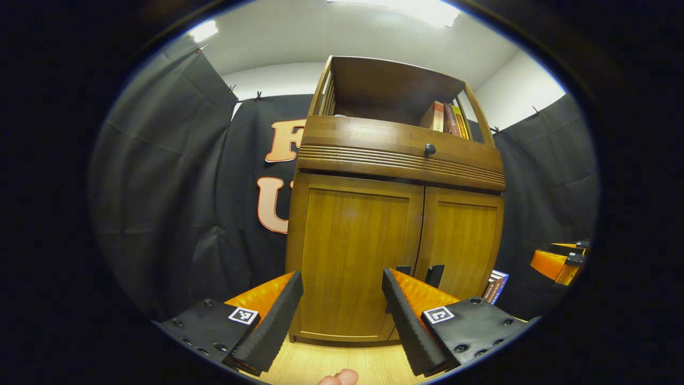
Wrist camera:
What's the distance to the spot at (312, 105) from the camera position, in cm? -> It's 41.6 centimeters away.
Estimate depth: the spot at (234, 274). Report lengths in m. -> I'd estimate 0.751 meters.
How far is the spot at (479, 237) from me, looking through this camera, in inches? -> I'd say 12.5 inches.
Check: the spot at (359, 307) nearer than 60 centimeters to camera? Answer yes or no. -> yes
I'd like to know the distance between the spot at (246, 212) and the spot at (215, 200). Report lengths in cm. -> Close to 20.0 centimeters.
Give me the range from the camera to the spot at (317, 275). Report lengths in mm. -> I'd say 335 millimeters.
